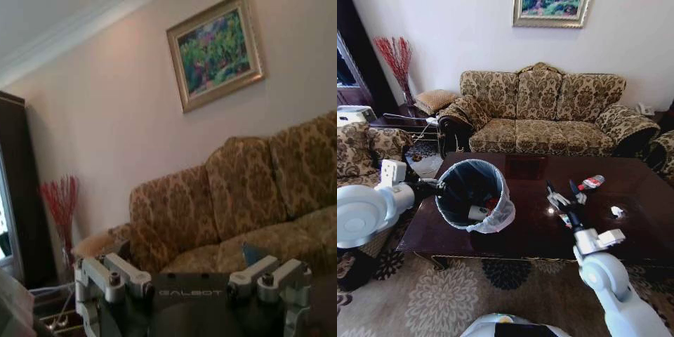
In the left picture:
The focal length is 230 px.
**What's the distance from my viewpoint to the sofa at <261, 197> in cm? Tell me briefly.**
Close to 173 centimeters.

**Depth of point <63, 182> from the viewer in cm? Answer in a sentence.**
It's about 252 centimeters away.

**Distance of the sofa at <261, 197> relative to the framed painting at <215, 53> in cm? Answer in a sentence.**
The distance is about 111 centimeters.

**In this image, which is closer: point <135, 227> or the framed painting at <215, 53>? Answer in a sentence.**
That would be point <135, 227>.

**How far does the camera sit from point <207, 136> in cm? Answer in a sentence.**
That's 219 centimeters.

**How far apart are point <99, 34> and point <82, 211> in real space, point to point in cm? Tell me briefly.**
Close to 145 centimeters.

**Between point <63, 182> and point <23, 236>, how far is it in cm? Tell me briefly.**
Around 55 centimeters, point to point.

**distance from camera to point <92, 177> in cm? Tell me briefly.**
Somewhere near 247 centimeters.

